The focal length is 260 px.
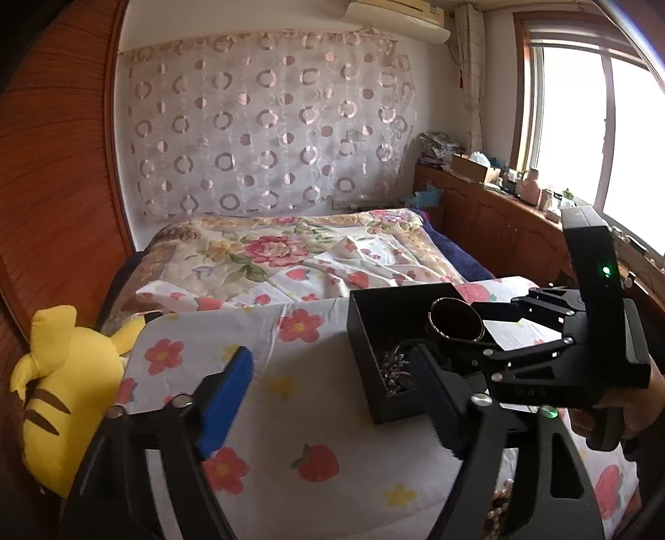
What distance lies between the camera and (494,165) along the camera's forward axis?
1.52 metres

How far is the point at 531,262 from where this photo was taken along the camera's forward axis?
1.11m

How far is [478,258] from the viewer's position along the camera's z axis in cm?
153.1

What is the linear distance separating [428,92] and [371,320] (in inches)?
90.26

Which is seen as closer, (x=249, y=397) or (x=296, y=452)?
(x=296, y=452)

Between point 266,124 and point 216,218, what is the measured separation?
2.934ft

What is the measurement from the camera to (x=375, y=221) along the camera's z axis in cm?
127.5

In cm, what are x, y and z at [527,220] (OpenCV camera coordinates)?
(109.2, -34.8, 109.2)

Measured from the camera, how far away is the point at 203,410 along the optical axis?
0.07m

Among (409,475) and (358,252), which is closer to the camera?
(409,475)

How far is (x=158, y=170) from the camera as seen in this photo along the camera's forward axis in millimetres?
1461

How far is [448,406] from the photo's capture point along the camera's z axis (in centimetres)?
7.0

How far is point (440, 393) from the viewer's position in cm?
7.6

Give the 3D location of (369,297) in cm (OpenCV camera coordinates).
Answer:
(3.9, 1.5, 26.6)

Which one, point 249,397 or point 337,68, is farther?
point 337,68

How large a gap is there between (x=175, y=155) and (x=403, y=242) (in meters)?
1.69

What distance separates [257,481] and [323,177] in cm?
200.4

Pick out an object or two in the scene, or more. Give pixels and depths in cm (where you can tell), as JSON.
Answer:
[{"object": "black open box", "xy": [374, 305], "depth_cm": 27.1}, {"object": "floral quilt", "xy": [270, 249], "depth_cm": 100.4}, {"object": "wooden cabinet", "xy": [499, 224], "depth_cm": 130.8}, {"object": "yellow plush toy", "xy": [62, 391]}]
